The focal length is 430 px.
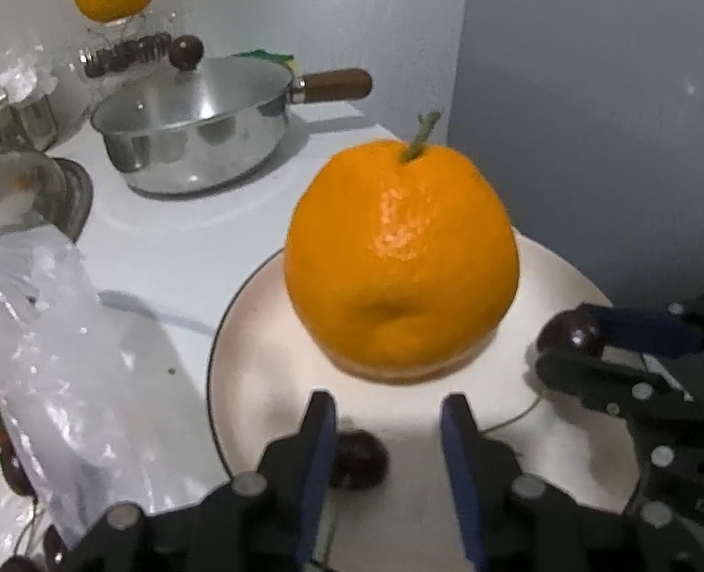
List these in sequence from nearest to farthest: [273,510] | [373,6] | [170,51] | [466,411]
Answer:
[273,510] < [466,411] < [170,51] < [373,6]

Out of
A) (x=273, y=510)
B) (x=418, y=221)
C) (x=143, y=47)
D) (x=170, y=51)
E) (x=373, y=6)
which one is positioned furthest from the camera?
(x=373, y=6)

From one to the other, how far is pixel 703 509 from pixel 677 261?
1.088 feet

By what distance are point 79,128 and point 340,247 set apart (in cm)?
48.6

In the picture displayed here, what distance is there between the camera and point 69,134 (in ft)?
1.38

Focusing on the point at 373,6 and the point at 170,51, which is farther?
the point at 373,6

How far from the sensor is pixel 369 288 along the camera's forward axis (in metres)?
0.13

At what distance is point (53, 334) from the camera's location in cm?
12.3

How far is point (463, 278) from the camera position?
13.3 centimetres

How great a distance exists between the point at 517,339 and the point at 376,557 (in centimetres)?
12.5

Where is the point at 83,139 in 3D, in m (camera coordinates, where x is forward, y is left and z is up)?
(0.399, 0.309, 0.168)

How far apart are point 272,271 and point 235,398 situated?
0.206ft

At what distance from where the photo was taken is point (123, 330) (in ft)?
0.69

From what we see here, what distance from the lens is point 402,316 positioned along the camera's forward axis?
136 mm

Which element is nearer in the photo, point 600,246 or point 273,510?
point 273,510

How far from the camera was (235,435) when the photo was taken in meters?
0.14

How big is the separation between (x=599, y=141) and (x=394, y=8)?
0.42 metres

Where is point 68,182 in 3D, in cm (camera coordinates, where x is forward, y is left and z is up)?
(30.8, 25.1, 9.2)

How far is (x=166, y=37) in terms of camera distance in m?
0.34

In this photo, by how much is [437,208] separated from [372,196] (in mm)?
21

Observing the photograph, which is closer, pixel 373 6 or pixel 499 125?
pixel 499 125

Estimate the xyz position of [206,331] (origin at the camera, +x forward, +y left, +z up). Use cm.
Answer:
(21.1, 7.5, -2.3)

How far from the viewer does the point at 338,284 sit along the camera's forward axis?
0.14 meters
